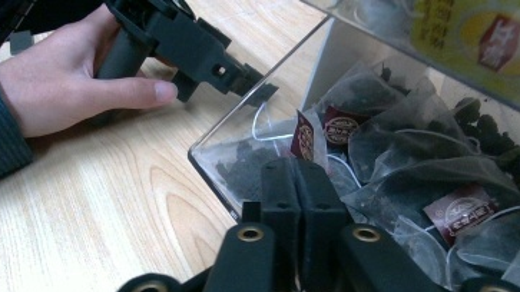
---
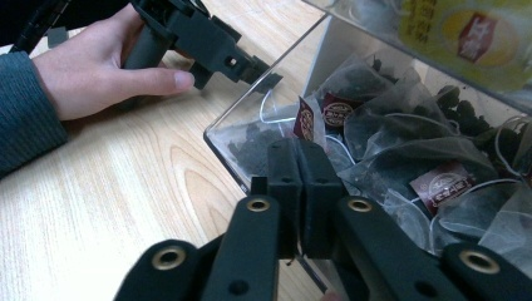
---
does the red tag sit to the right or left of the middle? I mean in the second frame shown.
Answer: right
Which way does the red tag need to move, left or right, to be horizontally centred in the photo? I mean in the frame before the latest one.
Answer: left
